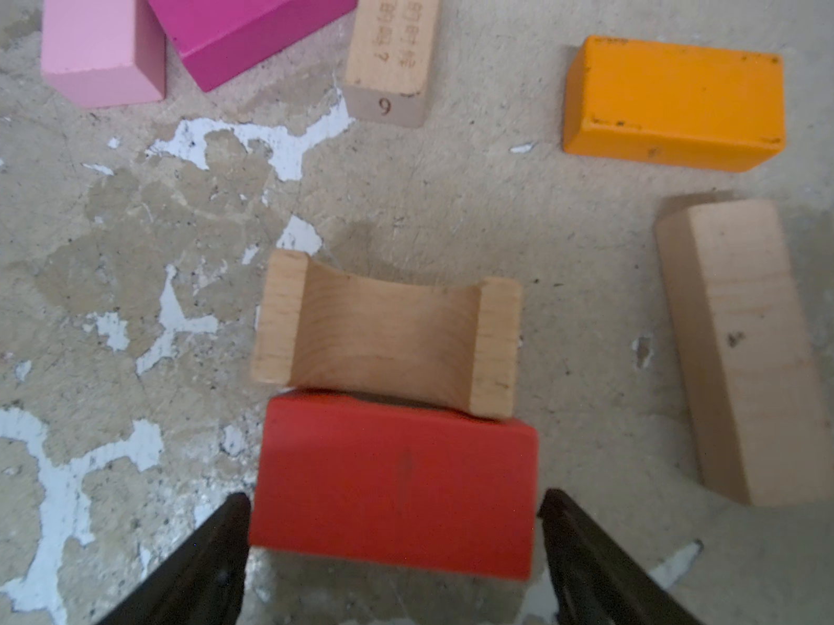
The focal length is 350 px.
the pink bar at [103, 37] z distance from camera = 10.6 cm
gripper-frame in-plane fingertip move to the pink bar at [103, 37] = left by 8.5 cm / up by 10.9 cm
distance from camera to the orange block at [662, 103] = 10.3 cm
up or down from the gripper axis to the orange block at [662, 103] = up
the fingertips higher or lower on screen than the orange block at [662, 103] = lower
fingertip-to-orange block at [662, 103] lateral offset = right by 8.0 cm
